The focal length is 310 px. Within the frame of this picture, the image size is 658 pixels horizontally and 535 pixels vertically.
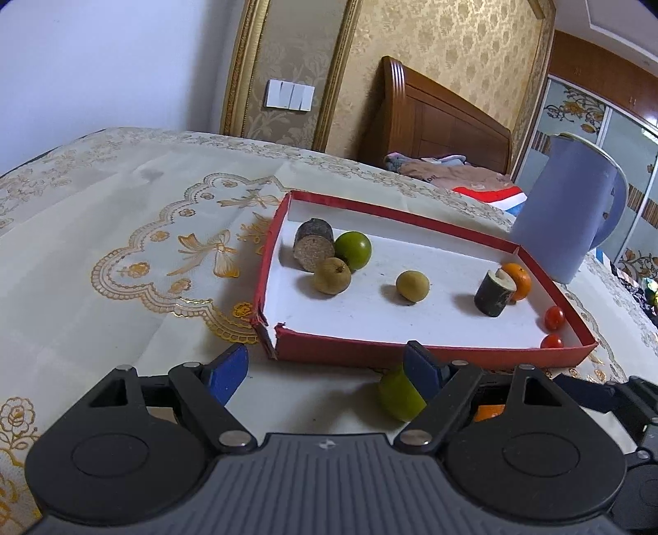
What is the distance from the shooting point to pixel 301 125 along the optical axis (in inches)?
37.83

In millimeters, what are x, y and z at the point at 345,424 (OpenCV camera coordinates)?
(11, 82, 153)

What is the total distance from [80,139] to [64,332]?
58.2 cm

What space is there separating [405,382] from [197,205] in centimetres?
27.9

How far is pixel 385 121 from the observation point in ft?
3.675

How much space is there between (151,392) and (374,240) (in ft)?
0.926

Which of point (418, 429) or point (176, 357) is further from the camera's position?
point (176, 357)

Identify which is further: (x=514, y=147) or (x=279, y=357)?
(x=514, y=147)

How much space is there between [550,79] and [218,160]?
3.955 meters

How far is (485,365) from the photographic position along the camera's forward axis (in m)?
0.194

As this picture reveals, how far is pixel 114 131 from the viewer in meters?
0.533

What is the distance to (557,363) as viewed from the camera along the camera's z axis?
214mm

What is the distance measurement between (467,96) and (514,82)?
0.865 meters

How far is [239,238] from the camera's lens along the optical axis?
0.889ft

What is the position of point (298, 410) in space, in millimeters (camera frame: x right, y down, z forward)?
(-15, 74, 154)

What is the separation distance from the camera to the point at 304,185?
0.428 metres

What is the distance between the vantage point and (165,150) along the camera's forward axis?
45.1cm

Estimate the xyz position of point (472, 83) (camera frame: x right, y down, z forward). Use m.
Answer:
(0.916, -1.185, 1.498)

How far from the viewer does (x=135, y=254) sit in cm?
22.3

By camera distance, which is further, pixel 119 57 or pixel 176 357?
pixel 119 57

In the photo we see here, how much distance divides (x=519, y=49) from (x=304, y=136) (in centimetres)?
219.9

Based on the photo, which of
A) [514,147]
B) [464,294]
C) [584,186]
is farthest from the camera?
[514,147]

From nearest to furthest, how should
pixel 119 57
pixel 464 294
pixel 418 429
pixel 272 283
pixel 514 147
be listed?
pixel 418 429 < pixel 272 283 < pixel 464 294 < pixel 119 57 < pixel 514 147
